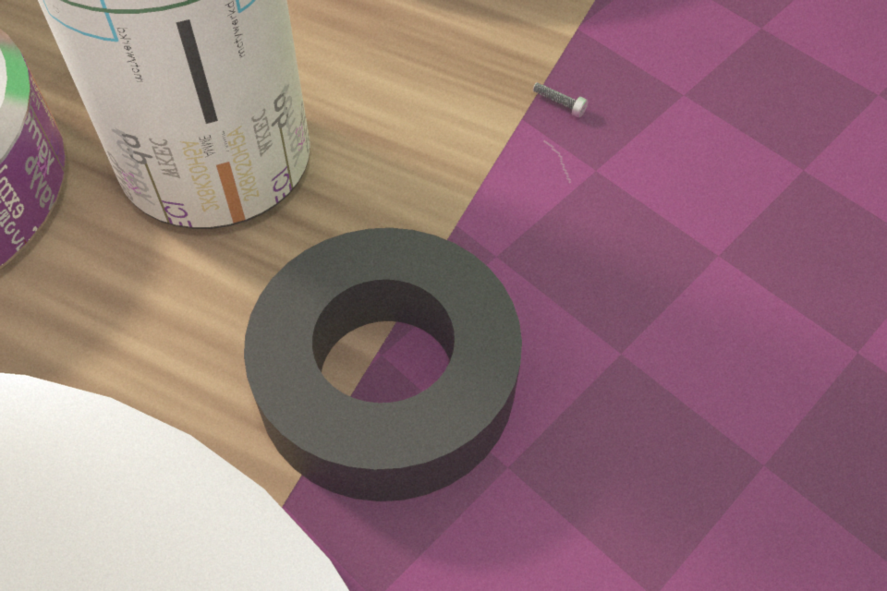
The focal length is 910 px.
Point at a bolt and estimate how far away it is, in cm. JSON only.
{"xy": [563, 99], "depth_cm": 26.6}
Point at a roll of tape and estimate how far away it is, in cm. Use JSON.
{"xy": [358, 296], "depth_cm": 21.6}
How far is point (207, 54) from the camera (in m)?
0.19
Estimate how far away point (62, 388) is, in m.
0.20
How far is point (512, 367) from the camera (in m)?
0.20
